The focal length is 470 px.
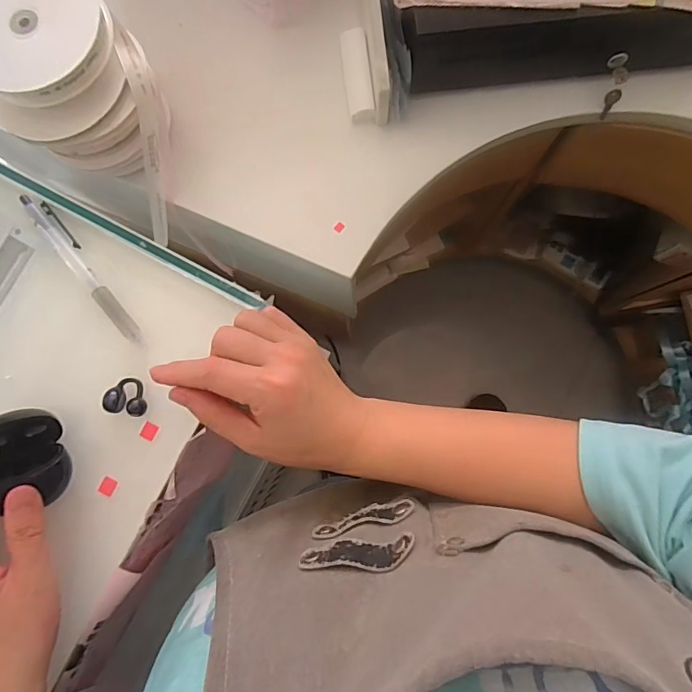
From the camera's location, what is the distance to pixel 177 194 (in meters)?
0.60

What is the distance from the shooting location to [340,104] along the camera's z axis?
0.61 metres

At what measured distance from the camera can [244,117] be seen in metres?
0.61

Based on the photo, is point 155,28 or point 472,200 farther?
point 472,200

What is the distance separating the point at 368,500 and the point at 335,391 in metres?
0.09

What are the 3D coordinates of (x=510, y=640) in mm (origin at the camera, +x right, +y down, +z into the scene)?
(56, 101, 160)

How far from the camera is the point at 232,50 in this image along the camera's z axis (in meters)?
0.62

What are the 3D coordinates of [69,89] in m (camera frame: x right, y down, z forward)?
(-0.265, -0.246, 0.451)

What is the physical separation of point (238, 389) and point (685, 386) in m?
1.16

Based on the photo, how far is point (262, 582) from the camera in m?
0.25

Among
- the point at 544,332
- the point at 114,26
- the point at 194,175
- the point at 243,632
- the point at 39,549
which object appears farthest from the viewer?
the point at 544,332

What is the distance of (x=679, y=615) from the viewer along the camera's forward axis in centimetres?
19.9

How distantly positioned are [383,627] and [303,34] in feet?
2.22

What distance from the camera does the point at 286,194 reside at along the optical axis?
60.4 cm

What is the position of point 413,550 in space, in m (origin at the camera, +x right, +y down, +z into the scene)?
(0.036, 0.109, 0.249)

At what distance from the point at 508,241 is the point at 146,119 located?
0.96 meters

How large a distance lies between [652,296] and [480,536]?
1104mm

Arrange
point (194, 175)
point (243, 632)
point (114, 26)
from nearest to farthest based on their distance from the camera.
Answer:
point (243, 632)
point (114, 26)
point (194, 175)

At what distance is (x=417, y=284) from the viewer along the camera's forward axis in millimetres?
1408

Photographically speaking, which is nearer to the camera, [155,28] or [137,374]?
[137,374]

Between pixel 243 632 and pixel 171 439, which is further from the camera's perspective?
pixel 171 439

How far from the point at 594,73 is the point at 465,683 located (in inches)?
26.47

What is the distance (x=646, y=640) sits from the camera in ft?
0.58
